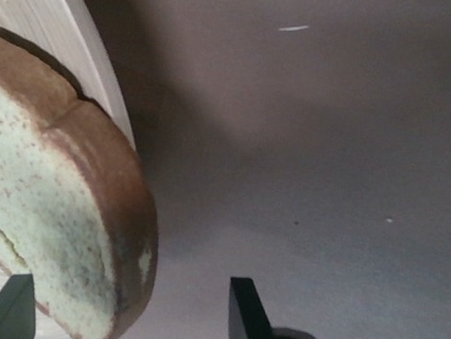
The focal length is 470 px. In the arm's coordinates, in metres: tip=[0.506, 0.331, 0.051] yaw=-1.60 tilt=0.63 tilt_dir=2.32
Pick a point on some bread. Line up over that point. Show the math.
Bread: at (33, 168)
Going straight down, the gripper lands at: (134, 299)
Offset right in the picture ≈ -0.034 m
Offset up in the picture ≈ 0.046 m
Picture right, in the arm's axes = (cos(yaw), sin(yaw)) = (cos(-1.60), sin(-1.60)) = (-0.029, -1.000)
Picture up, in the arm's axes = (-sin(yaw), cos(yaw)) = (1.000, -0.029)
Move = offset right × picture right + offset up × picture up = -0.034 × (-0.029, -1.000) + 0.046 × (1.000, -0.029) = (0.047, 0.033) m
Target = tip + move = (0.506, 0.331) + (0.047, 0.033) = (0.553, 0.364) m
Distance to move = √(0.047² + 0.033²) = 0.057 m
Lined up before moving (within 0.02 m)? 0.057 ≥ 0.02, so no
